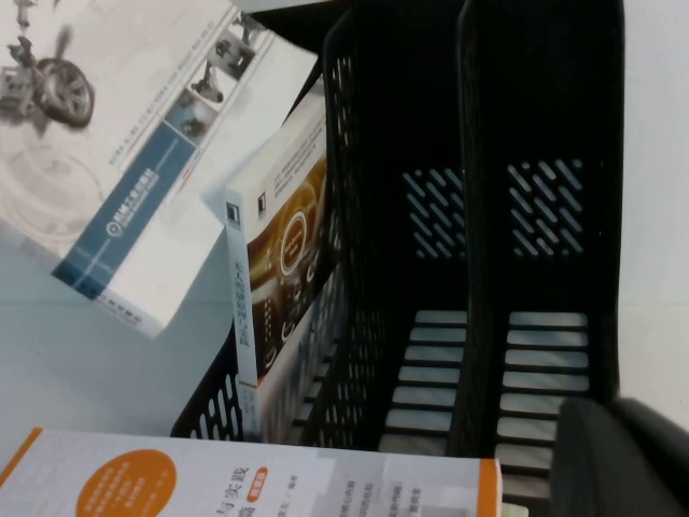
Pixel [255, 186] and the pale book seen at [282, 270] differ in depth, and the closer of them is pixel [255, 186].
